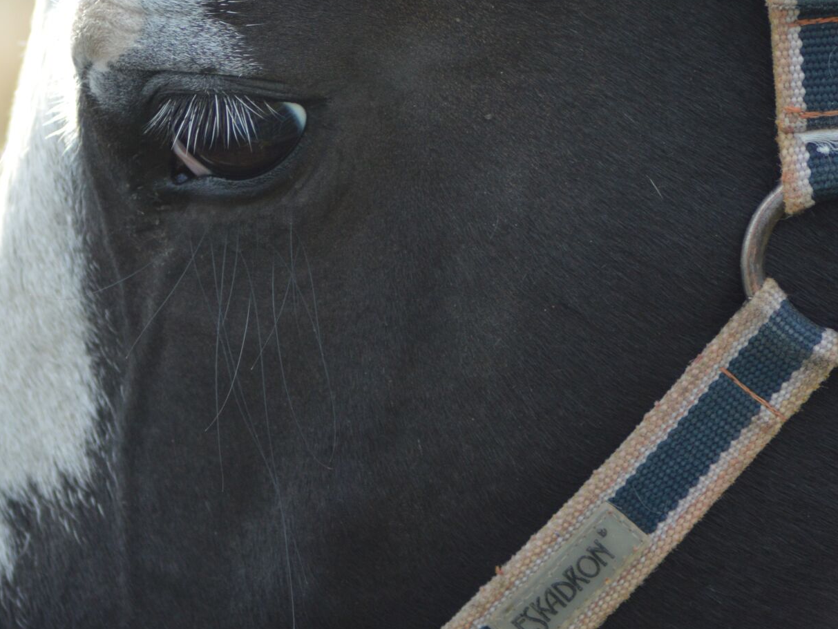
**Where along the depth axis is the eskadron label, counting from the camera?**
roughly 24.4 inches

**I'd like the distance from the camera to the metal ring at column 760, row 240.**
roughly 24.0 inches

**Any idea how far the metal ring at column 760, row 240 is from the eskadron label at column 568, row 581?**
roughly 4.1 inches

